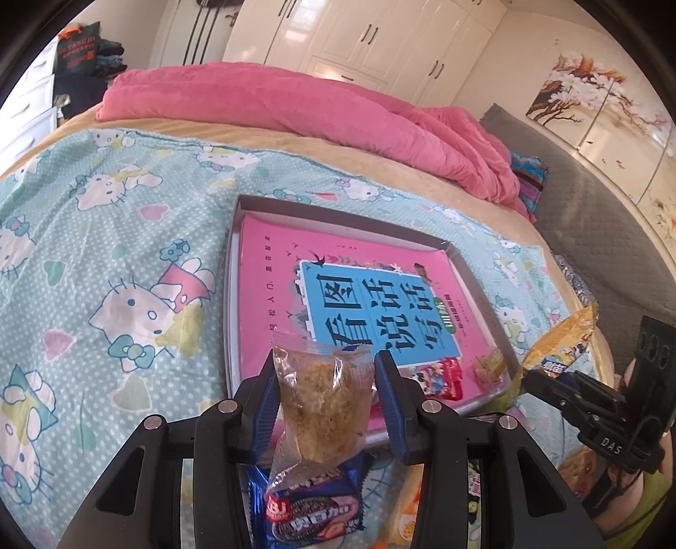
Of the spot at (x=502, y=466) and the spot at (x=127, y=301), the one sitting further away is the spot at (x=127, y=301).
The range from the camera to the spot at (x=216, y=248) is 20.7 cm.
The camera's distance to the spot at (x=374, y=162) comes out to 51.7 cm.
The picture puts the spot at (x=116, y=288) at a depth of 15.2 cm.
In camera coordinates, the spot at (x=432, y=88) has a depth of 202.7 cm.
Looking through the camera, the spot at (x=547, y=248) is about 102.6 cm away.
